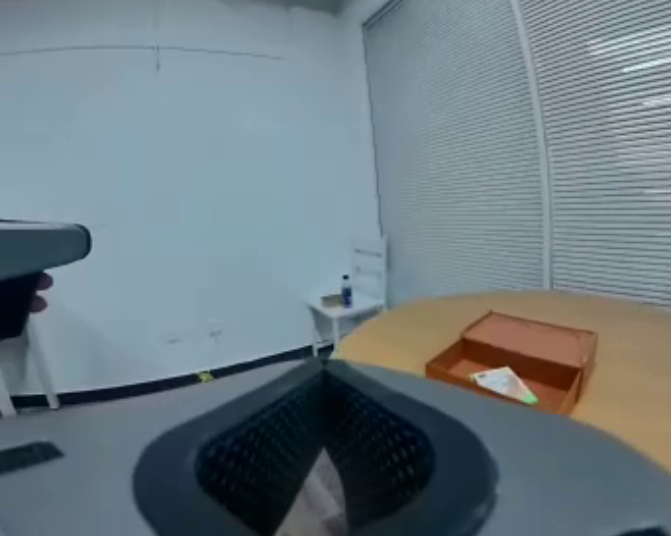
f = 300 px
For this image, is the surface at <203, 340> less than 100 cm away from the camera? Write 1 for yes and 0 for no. 0
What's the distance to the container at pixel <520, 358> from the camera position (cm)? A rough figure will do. 50
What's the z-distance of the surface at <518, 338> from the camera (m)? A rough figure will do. 0.54
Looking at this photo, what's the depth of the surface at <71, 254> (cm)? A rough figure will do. 15
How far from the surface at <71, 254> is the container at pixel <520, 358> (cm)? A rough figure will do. 64
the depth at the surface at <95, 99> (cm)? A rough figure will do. 128
